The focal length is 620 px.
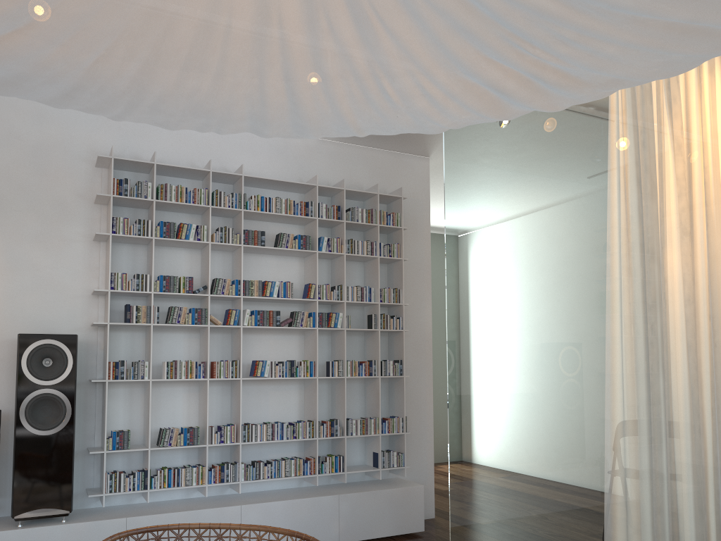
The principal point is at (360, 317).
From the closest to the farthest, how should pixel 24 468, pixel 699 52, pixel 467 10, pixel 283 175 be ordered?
pixel 467 10
pixel 699 52
pixel 24 468
pixel 283 175

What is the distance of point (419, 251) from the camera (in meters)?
4.82

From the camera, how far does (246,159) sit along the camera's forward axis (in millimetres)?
4238

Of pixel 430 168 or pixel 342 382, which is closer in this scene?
pixel 342 382

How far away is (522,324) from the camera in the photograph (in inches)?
73.1

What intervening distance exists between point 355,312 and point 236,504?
1.57 metres

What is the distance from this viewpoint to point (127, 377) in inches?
142

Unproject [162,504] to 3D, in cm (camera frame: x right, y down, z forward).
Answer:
(-118, 112, 373)

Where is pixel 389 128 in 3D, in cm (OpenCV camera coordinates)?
(4, -26, 86)

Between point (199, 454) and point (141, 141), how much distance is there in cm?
201

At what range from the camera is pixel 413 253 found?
4.79 m

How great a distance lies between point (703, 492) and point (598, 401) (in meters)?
0.33

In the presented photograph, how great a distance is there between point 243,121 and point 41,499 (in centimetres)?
312

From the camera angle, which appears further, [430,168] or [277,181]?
[430,168]

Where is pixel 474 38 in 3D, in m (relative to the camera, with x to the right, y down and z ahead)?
(0.10, -0.26, 0.57)

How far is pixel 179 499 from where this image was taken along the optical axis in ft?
12.7

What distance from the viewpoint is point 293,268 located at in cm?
434

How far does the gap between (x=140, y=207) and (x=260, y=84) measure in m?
3.48

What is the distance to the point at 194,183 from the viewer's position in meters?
4.07

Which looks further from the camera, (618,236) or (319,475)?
(319,475)

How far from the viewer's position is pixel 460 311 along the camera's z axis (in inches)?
84.2

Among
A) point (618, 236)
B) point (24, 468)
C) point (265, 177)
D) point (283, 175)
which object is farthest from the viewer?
point (283, 175)

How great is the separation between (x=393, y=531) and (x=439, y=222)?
13.1ft
